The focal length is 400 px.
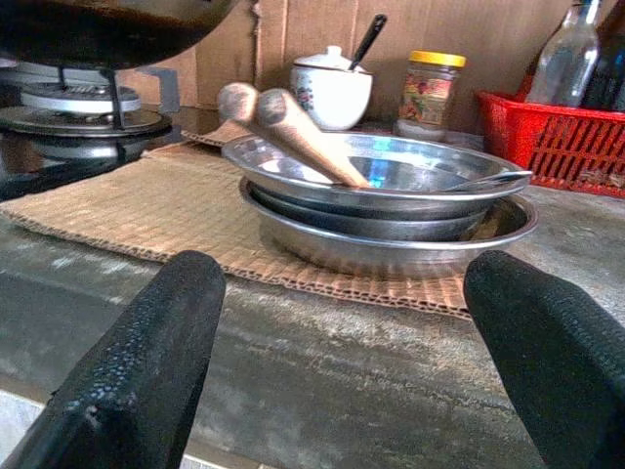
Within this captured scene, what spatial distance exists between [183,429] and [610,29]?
1.734 feet

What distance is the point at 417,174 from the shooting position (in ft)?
0.856

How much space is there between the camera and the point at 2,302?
0.187m

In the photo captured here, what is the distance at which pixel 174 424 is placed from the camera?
0.213 feet

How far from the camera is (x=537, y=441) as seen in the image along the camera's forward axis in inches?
2.93

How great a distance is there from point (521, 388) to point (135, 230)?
0.187 metres

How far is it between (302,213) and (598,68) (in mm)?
419

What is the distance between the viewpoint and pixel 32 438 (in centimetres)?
4.7

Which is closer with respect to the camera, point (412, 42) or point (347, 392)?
point (347, 392)

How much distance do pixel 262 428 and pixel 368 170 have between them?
0.565 ft

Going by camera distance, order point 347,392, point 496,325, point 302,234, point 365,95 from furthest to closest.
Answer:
point 365,95
point 302,234
point 347,392
point 496,325

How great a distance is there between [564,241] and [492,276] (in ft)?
0.762

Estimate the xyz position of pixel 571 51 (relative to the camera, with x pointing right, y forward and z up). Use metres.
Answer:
(0.255, 0.387, 0.175)

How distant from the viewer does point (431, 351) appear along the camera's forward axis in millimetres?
153

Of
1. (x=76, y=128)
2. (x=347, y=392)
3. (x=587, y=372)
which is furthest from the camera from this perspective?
(x=76, y=128)

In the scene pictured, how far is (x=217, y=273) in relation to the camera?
94 mm

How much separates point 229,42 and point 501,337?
674mm

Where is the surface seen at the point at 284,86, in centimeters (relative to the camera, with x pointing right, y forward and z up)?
(-4.6, 64.4, 23.3)

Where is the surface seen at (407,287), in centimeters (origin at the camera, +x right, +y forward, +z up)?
(4.1, 17.2, -2.5)

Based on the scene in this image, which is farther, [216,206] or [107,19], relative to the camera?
[107,19]

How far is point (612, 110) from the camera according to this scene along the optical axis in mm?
414

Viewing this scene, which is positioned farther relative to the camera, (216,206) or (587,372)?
(216,206)

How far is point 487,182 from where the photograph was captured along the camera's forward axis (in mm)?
204
